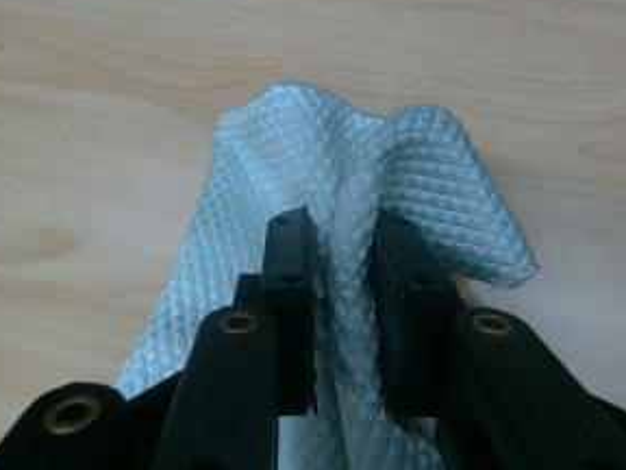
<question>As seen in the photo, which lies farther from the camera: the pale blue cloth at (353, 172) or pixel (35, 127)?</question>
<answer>pixel (35, 127)</answer>
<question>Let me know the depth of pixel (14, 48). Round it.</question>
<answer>about 16 cm</answer>
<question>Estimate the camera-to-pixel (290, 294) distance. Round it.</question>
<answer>about 8 cm</answer>
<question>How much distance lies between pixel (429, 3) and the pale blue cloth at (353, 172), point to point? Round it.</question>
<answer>about 9 cm</answer>
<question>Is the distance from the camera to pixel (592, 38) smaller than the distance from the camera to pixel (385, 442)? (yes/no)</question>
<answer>no</answer>
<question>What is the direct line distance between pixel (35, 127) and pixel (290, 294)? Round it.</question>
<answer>about 12 cm</answer>
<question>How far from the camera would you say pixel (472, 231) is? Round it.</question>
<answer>about 10 cm</answer>
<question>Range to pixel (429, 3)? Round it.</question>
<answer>about 15 cm</answer>
